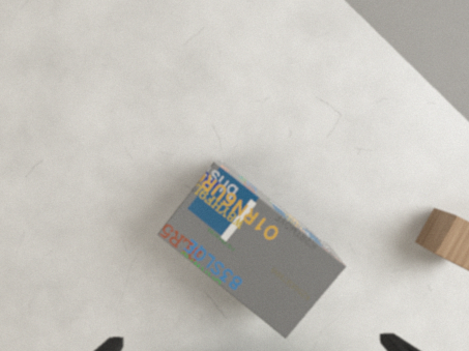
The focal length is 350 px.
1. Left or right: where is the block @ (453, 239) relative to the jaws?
right
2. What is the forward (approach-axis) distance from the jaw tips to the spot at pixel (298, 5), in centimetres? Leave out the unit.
15.0
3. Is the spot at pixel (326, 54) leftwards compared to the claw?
No.
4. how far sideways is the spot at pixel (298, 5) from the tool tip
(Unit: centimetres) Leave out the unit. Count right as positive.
5.1
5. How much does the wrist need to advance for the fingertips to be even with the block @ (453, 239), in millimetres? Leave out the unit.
113
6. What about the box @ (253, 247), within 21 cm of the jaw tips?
Yes.
